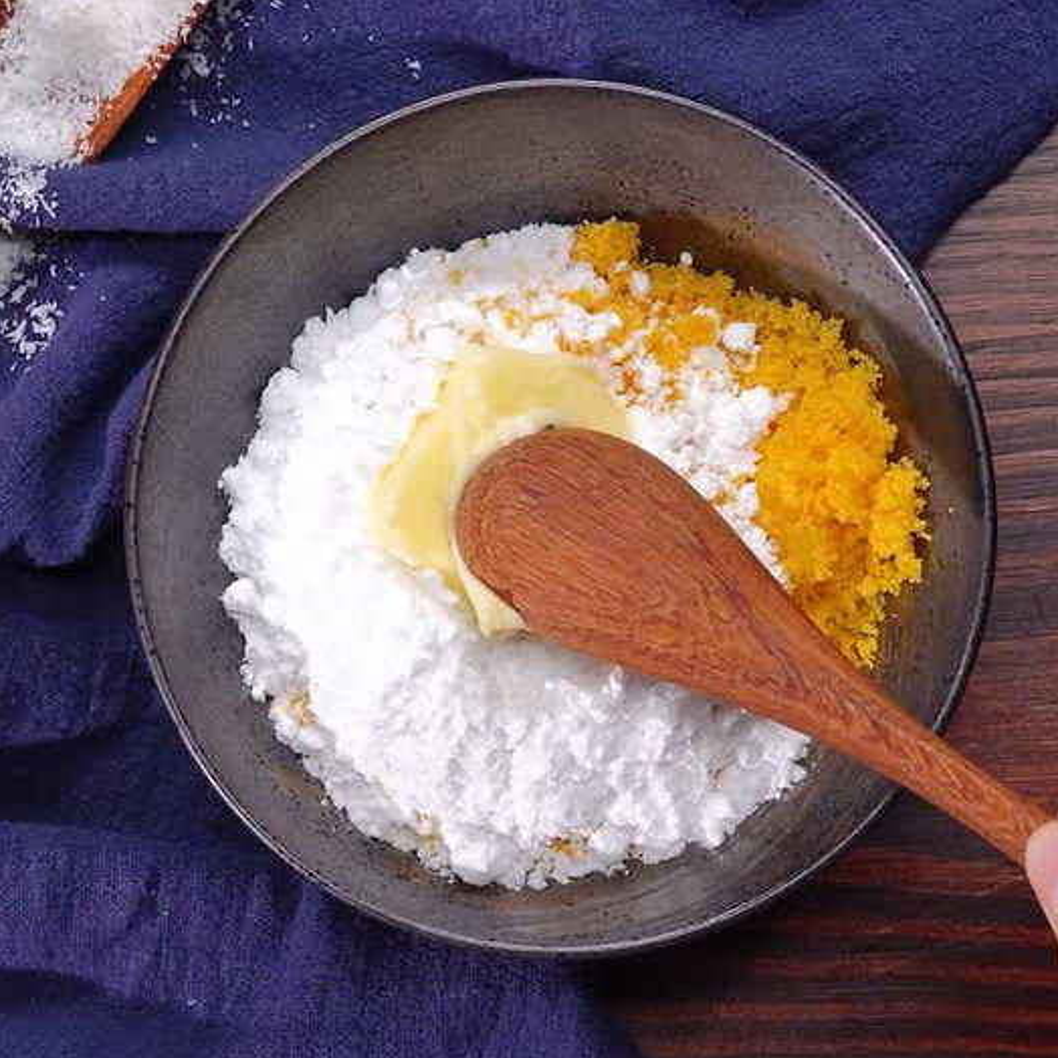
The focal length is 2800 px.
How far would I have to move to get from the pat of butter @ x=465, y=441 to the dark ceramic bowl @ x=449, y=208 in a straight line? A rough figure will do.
6 centimeters.
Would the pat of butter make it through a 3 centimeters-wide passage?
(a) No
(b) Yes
a
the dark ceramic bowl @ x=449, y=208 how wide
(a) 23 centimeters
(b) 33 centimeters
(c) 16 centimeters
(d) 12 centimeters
c
